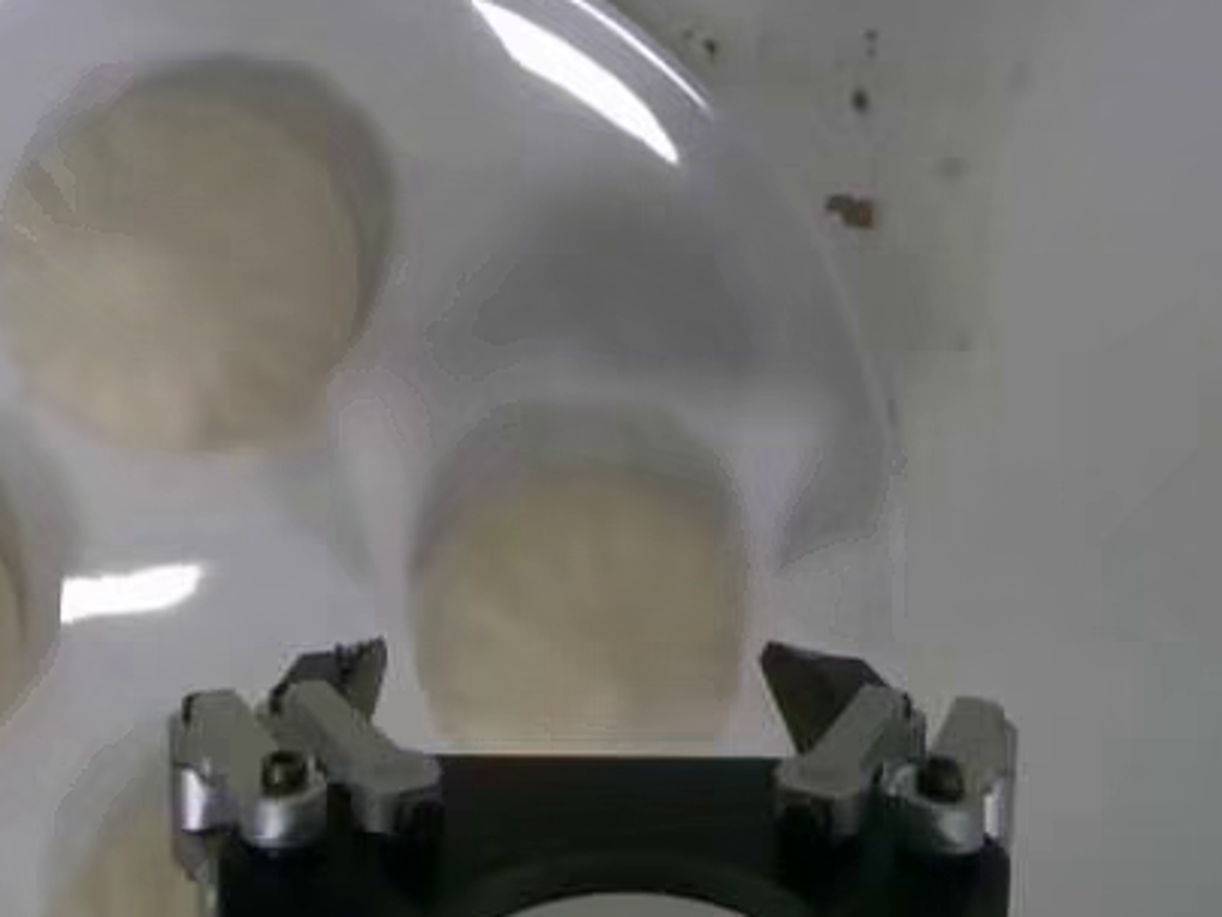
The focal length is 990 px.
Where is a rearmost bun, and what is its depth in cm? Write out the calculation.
Position in the image: (576, 585)
Edge pixels: (415, 609), (742, 609)
Size in pixels = 742 - 415 = 327 px
True size ≈ 8.7 cm
Depth = focal length · true size / size in pixels = 990 · 8.7 / 327 = 26.3 cm
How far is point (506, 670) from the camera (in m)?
0.258
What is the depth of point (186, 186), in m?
0.237
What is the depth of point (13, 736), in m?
0.240
